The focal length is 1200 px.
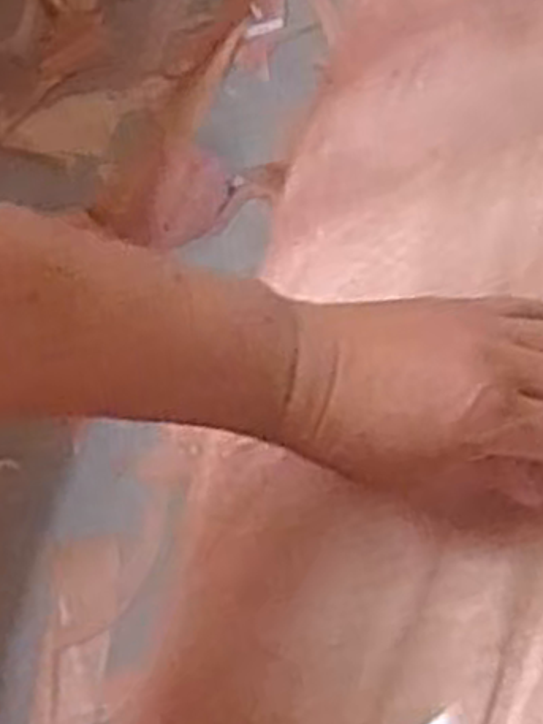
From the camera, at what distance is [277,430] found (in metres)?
0.42

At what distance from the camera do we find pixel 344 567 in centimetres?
46.8

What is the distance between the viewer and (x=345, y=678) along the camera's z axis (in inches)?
17.87

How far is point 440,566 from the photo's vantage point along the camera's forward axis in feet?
1.52

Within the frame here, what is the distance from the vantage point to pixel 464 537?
465 mm

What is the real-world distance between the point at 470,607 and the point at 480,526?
0.03 m

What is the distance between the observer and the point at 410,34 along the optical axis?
1.881 feet

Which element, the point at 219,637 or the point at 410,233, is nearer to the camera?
the point at 219,637

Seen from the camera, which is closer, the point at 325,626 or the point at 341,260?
the point at 325,626

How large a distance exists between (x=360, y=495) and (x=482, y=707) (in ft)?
0.30

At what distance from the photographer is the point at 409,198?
0.53 meters

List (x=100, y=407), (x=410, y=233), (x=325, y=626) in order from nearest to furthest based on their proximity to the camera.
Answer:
(x=100, y=407), (x=325, y=626), (x=410, y=233)

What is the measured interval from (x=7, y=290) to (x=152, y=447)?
3.250 ft

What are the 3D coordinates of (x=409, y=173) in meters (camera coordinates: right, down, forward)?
(0.062, -0.084, 0.534)

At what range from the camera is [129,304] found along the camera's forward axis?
1.251 ft

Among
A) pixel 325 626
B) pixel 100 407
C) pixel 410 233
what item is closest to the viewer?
pixel 100 407

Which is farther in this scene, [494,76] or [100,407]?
[494,76]

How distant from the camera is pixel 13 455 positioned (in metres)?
1.35

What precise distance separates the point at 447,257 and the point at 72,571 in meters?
0.88

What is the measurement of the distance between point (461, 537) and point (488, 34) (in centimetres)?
24.4

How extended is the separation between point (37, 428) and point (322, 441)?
977mm

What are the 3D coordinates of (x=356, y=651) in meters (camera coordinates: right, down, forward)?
(0.033, 0.110, 0.457)

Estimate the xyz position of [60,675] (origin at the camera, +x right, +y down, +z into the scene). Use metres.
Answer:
(-0.217, 0.325, 1.263)
